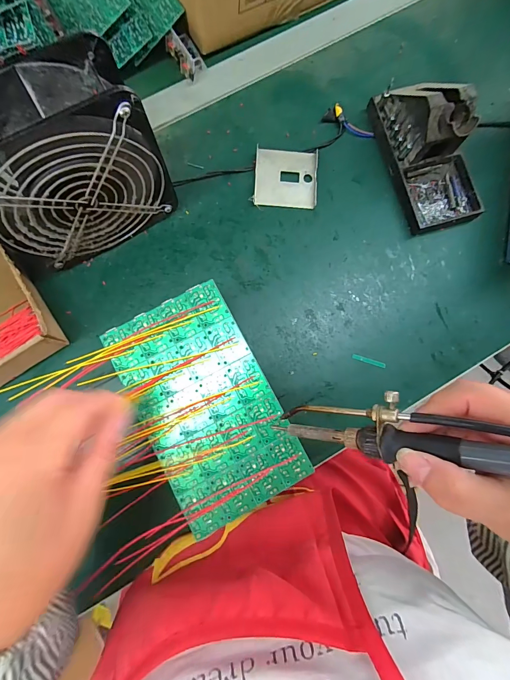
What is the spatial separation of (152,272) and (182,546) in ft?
0.874

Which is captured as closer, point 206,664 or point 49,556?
point 49,556

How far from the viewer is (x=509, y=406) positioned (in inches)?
6.31

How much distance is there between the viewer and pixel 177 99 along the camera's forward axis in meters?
0.380

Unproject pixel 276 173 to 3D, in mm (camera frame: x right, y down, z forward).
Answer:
(24, -186, 366)

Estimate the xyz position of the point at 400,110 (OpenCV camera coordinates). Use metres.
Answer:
(0.154, -0.243, 0.345)

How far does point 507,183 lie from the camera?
14.87 inches

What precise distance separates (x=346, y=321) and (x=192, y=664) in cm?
29.3

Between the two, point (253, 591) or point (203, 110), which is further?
point (203, 110)

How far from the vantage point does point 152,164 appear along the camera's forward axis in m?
0.274

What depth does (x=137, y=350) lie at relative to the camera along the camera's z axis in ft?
0.877

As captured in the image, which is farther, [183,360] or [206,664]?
[183,360]

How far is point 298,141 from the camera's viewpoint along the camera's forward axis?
1.230ft

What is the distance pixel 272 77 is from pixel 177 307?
319 millimetres

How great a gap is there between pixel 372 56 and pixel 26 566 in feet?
1.861

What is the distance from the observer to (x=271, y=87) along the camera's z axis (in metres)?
0.385

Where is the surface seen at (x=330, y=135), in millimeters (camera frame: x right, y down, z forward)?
(87, -237, 378)

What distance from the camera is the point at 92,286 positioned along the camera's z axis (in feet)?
1.124

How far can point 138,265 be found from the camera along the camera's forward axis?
1.146 ft

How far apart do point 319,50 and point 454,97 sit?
0.186 metres

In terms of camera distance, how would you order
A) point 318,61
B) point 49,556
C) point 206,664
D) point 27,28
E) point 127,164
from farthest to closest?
point 318,61, point 27,28, point 127,164, point 206,664, point 49,556

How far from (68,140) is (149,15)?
0.894 ft

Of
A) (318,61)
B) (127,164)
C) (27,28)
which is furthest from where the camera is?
(318,61)
